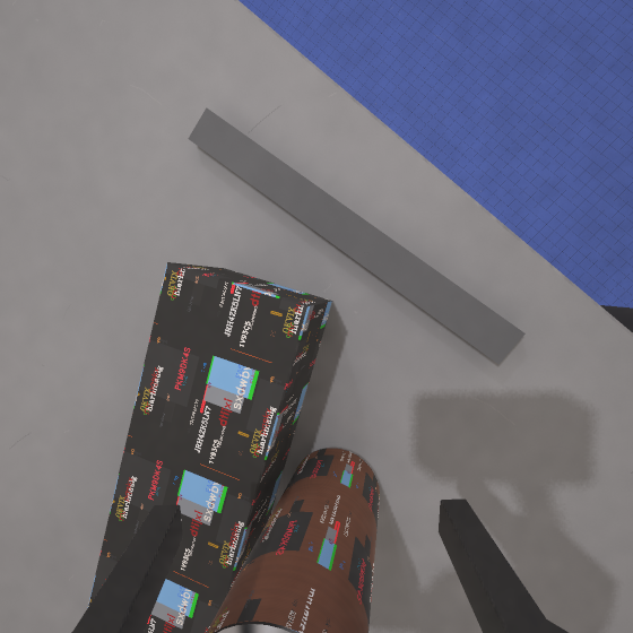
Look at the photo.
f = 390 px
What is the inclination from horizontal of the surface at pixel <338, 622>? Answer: 90 degrees
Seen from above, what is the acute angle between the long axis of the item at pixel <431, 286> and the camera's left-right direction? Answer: 36 degrees
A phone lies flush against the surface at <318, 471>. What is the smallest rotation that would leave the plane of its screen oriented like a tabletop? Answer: 90 degrees
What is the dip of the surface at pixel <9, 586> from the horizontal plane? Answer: 0 degrees
